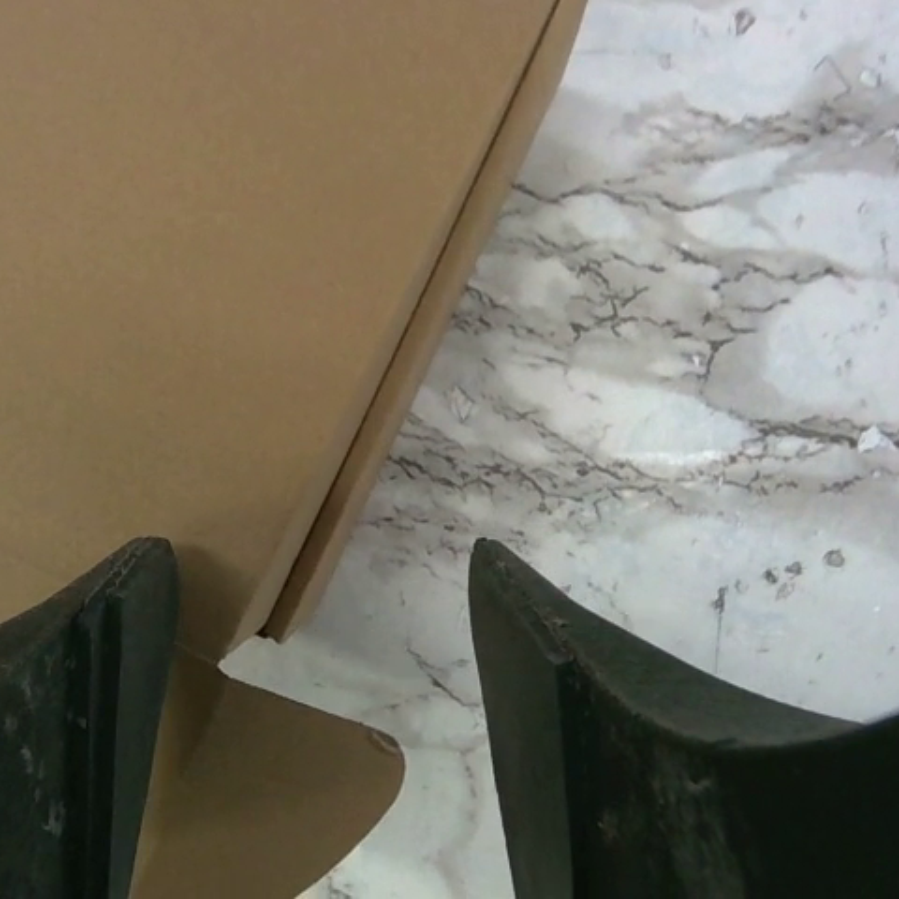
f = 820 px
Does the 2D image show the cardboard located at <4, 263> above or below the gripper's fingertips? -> Above.
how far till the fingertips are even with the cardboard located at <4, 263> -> Roughly 62 mm.
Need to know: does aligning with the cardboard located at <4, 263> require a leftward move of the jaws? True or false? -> True.
